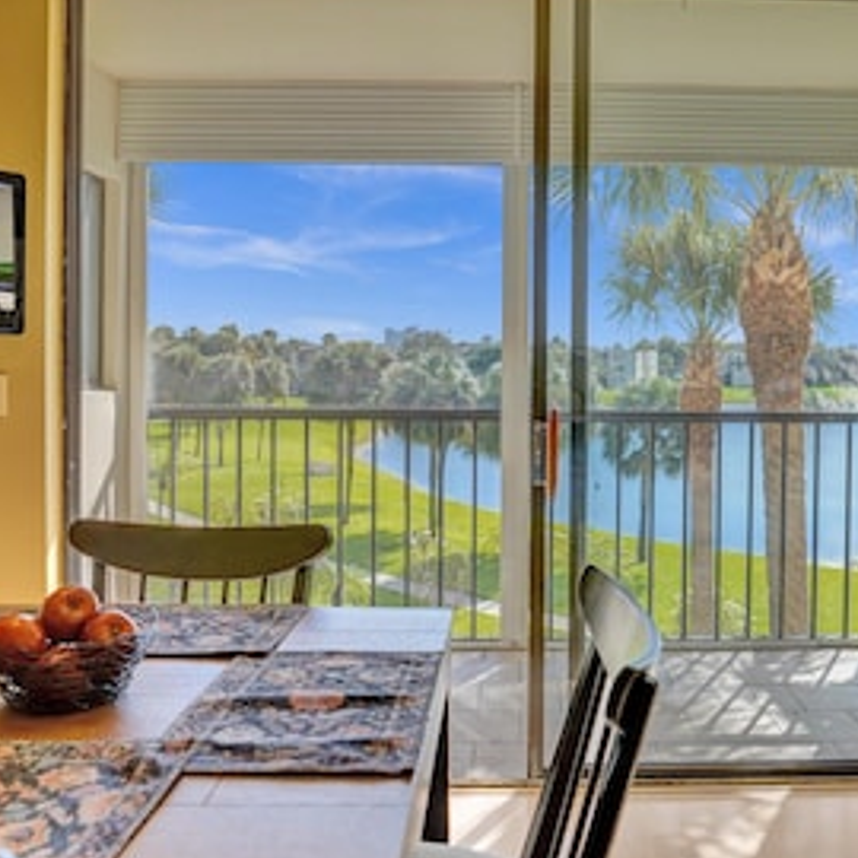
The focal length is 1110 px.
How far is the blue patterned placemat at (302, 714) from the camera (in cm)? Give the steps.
Edges: (168, 727), (425, 728)
True size ≈ 33.6 cm
Size in the image = sqrt((425 - 168)^2 + (728 - 727)^2) = 257 px
Depth = focal length * true size / size in the image = 1110 * 33.6 / 257 = 145.1 cm
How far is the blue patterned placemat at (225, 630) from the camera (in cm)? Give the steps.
Edges: (120, 609), (307, 610)
True size ≈ 32.3 cm
Size in the image = sqrt((307 - 120)^2 + (610 - 609)^2) = 187 px
Depth = focal length * true size / size in the image = 1110 * 32.3 / 187 = 191.7 cm
